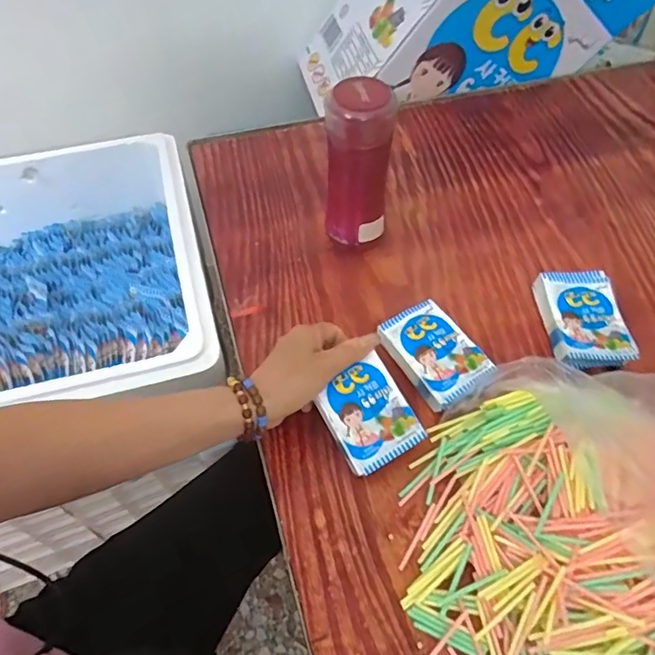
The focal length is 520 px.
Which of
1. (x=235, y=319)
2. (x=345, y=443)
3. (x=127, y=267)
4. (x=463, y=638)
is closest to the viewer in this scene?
(x=463, y=638)

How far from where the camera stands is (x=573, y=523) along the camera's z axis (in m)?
0.423

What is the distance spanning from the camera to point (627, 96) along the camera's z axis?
809mm

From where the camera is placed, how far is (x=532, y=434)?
0.465m

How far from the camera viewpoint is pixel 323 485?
0.466m

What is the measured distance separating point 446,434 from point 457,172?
0.383 metres

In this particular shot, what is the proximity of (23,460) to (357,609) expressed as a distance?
267 mm

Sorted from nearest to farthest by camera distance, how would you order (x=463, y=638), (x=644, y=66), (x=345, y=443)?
(x=463, y=638) → (x=345, y=443) → (x=644, y=66)

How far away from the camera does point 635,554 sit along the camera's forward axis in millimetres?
396

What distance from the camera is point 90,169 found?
735 millimetres

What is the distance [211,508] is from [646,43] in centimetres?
111.4

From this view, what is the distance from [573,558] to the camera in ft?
1.326

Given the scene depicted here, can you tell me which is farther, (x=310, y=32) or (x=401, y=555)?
(x=310, y=32)

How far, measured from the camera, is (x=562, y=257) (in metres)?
0.625

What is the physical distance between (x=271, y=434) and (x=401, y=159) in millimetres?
431

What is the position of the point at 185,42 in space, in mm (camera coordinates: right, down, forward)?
(-236, -475, 864)

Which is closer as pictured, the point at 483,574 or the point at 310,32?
the point at 483,574

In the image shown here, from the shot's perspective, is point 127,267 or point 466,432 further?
point 127,267

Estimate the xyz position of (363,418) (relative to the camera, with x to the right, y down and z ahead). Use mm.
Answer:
(32, 81, 458)

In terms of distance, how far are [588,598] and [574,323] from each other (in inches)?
10.13

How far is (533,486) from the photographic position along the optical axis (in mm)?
452

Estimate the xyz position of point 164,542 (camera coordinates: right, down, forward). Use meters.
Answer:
(-0.185, 0.244, 0.590)

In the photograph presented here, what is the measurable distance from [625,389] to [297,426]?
0.285 meters
